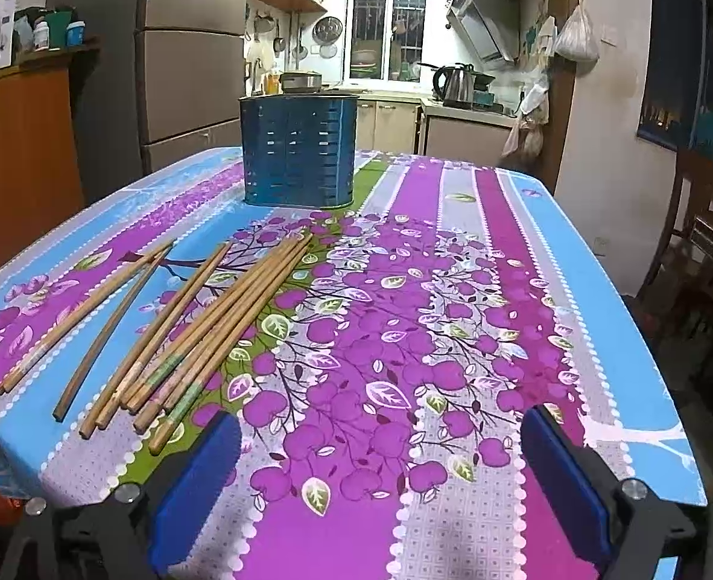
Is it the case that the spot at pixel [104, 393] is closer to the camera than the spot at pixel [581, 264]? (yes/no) Yes.
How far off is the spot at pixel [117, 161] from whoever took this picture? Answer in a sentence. It's roughly 925 mm from the lens.
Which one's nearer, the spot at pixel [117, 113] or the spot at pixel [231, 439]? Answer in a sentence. Pretty sure it's the spot at pixel [231, 439].
